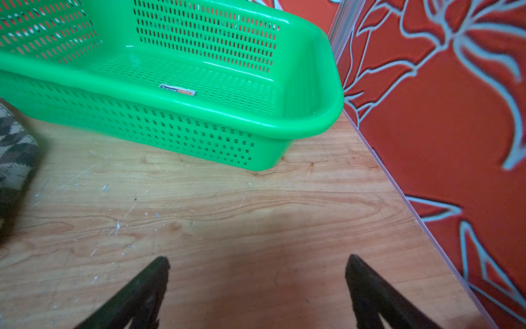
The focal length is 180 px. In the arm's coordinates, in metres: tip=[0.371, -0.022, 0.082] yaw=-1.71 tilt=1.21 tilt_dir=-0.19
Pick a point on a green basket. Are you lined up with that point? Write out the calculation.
Green basket: at (130, 54)
Where the gripper would land if it went straight down: (244, 291)
Error right in the picture: about -0.226 m
Error up in the picture: about 0.323 m
Picture right, in the arm's axes = (cos(yaw), sin(yaw)) = (cos(-1.71), sin(-1.71)) = (-0.139, -0.990)
Picture up, in the arm's axes = (-sin(yaw), cos(yaw)) = (0.990, -0.139)
Move = error right * picture right + error up * picture up = -0.226 * (-0.139, -0.990) + 0.323 * (0.990, -0.139) = (0.351, 0.179) m
New position = tip + move = (0.371, -0.022) + (0.351, 0.179) = (0.722, 0.157) m
Length of the move = sqrt(0.351^2 + 0.179^2) = 0.394 m
Lined up (within 0.02 m)? 0.394 >= 0.02, so no
